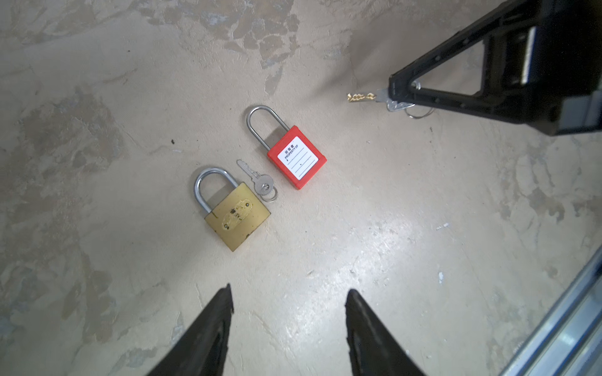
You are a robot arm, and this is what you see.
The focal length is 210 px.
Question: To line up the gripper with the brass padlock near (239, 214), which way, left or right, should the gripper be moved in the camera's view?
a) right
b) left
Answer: b) left

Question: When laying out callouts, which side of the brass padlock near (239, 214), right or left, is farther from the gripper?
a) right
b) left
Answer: b) left

